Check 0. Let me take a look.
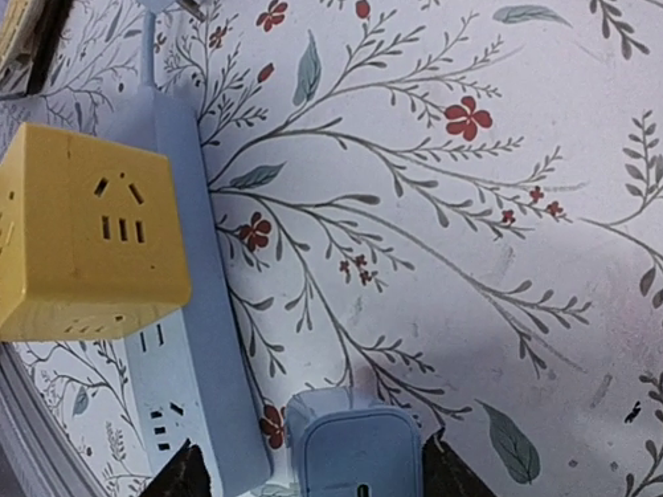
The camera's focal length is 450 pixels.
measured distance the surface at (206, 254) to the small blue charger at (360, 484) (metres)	0.11
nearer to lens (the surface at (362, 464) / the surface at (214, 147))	surface at (362, 464)
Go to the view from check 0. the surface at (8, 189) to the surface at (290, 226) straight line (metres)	0.10
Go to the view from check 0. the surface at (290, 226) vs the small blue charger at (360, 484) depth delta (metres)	0.07
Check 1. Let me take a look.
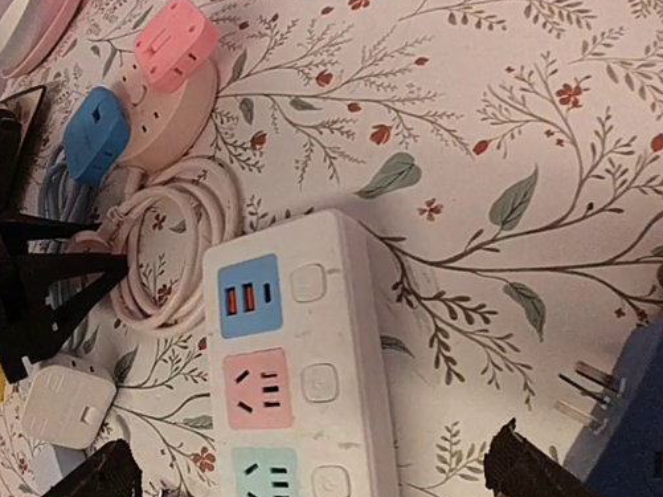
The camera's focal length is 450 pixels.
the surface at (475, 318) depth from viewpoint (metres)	0.18
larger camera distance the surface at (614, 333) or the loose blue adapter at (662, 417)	surface at (614, 333)
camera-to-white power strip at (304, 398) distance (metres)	0.18
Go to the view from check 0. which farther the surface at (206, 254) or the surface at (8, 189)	surface at (206, 254)
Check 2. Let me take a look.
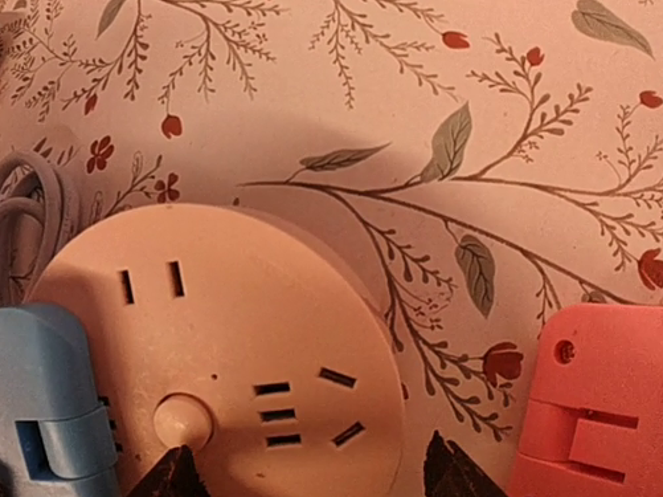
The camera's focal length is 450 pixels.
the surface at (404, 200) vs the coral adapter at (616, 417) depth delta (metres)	0.05
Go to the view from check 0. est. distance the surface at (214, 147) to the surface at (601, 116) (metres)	0.15
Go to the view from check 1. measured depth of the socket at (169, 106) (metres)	0.26
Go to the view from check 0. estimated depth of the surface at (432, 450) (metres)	0.09
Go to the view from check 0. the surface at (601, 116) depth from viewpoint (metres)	0.10
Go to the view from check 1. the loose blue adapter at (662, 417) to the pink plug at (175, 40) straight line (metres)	0.30
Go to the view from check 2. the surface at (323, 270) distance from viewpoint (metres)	0.09
